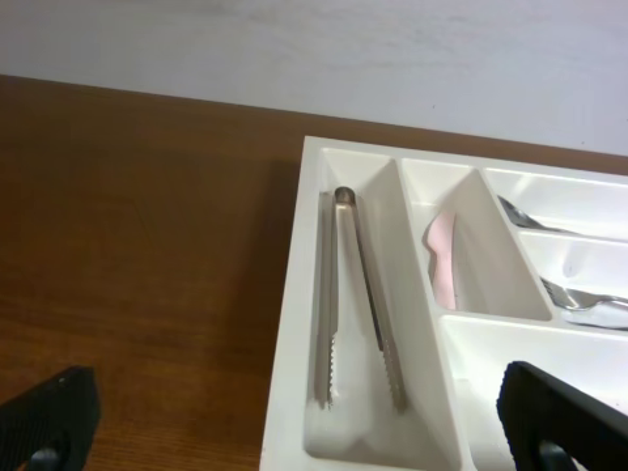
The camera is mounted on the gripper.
For this image, determine the depth of point <254, 441>.
1) 9.5 centimetres
2) 6.0 centimetres
3) 23.4 centimetres
4) 14.9 centimetres
=> 3
Depth estimate for point <280, 374>, please.
1) 41.8 centimetres
2) 21.0 centimetres
3) 83.3 centimetres
4) 165.9 centimetres
=> 2
what depth is point <39, 259> at
1) 58.8 centimetres
2) 18.0 centimetres
3) 32.5 centimetres
4) 10.0 centimetres
=> 3
whether point <221, 79> is farther from the viewer than point <270, 338>
1) Yes
2) No
=> 1
Checking: how far is point <624, 155> from my camera right now?
1) 30.0 centimetres
2) 60.3 centimetres
3) 7.4 centimetres
4) 14.9 centimetres
=> 2
How far would I have to move to get from point <221, 79> to point <39, 259> in a straight line?
1) 77.2 centimetres
2) 35.8 centimetres
=> 2
the depth at point <76, 427>?
1) 19.4 centimetres
2) 8.5 centimetres
3) 5.7 centimetres
4) 12.8 centimetres
=> 2
